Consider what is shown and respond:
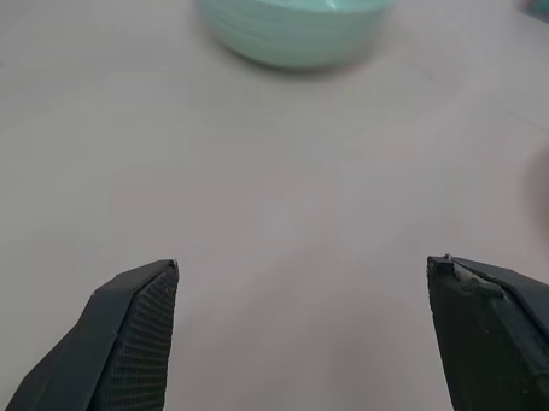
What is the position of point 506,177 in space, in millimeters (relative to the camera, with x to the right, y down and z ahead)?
(132, -16, 273)

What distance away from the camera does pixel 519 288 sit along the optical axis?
7.6cm

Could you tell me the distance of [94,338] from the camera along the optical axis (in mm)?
66

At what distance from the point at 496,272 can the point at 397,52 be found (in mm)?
301

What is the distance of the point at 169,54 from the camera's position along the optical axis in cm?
29.6

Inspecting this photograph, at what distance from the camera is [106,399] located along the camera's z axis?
0.059m

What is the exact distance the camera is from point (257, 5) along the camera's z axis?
0.790ft

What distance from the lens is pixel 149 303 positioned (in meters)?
0.080

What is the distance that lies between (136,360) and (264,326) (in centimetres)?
8.8

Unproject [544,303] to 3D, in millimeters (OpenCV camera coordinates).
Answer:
(41, 15, 72)

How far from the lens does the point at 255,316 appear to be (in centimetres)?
15.9

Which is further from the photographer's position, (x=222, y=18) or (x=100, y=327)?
(x=222, y=18)

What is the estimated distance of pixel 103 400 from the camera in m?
0.059

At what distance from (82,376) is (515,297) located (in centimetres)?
6.5

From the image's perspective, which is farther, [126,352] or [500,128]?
[500,128]

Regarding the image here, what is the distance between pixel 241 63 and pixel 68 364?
0.874 feet

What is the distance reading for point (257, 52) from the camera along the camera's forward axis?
0.895 feet

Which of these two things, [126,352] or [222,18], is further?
[222,18]

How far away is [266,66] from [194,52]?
0.153 ft

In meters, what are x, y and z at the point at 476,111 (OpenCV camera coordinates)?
(0.134, -0.063, 0.319)

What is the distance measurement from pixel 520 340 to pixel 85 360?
2.38 inches
